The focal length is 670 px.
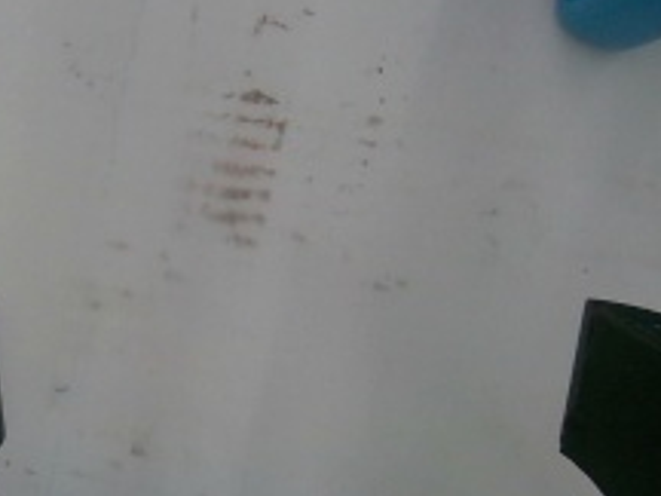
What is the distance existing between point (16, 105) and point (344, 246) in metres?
0.169

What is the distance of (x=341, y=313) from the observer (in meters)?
0.321

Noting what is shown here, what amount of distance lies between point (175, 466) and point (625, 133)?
10.30 inches

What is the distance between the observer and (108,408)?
31.4cm

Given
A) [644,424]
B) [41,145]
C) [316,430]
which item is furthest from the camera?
[316,430]

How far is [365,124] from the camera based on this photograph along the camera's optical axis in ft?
1.034

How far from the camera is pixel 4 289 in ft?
0.998

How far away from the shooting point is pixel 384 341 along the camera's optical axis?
324 mm

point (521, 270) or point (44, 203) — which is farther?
point (521, 270)

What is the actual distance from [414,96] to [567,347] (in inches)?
5.41

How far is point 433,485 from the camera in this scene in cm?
33.2

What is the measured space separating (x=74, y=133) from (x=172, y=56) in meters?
0.058

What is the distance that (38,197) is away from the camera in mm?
302

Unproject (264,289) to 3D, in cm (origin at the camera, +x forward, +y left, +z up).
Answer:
(31.6, 3.2, -2.0)

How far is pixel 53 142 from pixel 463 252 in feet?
0.655

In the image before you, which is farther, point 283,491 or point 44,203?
point 283,491

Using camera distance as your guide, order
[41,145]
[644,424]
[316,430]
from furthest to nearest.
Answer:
[316,430] → [41,145] → [644,424]

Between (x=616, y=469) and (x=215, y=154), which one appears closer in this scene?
(x=616, y=469)

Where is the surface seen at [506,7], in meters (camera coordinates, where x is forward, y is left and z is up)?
(0.318, -0.076, 0.106)

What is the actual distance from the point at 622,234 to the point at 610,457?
0.262m

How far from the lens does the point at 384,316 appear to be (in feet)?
1.059

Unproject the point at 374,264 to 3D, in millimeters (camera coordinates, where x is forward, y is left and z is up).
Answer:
(320, -19, -8)

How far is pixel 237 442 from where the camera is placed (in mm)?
321
